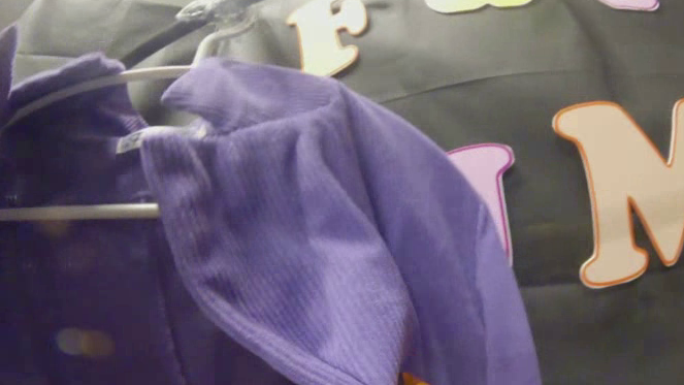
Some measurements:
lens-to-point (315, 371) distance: 9.9 cm
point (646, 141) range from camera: 32.9 cm
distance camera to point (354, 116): 19.1 cm
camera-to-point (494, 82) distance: 47.3 cm
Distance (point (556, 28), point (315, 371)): 68.2 cm
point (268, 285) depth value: 12.6 cm
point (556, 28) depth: 44.6 cm
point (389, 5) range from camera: 63.8 cm
